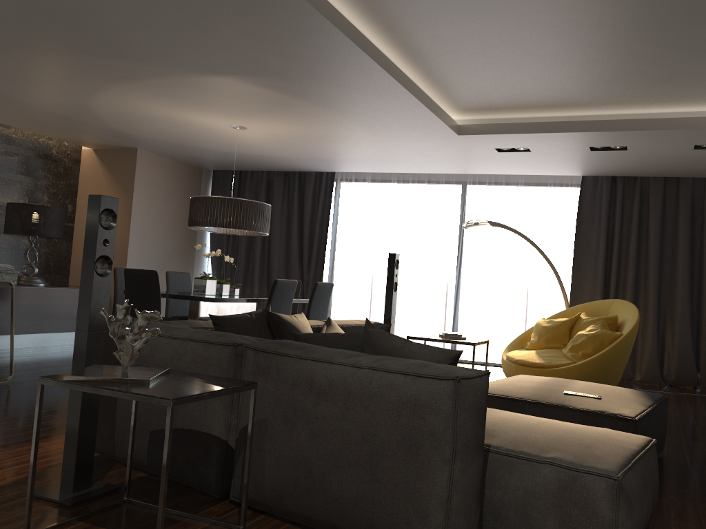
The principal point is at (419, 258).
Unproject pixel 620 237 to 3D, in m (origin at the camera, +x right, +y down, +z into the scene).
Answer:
(2.46, -0.26, 7.45)

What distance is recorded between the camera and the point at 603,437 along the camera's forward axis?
2.49 m

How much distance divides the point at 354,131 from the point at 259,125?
962mm

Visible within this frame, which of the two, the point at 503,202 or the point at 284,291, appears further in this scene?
the point at 503,202

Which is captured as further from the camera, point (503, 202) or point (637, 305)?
point (503, 202)

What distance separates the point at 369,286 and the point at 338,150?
231cm

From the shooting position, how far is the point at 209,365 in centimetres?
266

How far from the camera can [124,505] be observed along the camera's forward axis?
97.4 inches

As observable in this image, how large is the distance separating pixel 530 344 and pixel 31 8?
4.94 m

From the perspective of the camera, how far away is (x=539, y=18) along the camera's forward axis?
3.76 m

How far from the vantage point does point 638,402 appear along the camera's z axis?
3519 millimetres

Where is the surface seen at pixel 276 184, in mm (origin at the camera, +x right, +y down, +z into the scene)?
(-2106, -1080, 8902)

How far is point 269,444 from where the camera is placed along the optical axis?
240 cm

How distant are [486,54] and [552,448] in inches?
119

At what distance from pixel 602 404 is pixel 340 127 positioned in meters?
3.84

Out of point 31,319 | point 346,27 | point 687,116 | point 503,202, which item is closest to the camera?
point 346,27

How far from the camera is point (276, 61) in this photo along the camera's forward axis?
4.30 m

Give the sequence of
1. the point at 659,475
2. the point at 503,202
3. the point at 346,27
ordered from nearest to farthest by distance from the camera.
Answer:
the point at 659,475, the point at 346,27, the point at 503,202

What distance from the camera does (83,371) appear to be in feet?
7.22

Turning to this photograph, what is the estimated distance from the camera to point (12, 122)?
22.3 feet

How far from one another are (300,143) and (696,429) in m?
4.86

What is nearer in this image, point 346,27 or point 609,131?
point 346,27

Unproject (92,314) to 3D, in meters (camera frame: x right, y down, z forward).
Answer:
(-1.38, 0.24, 2.56)
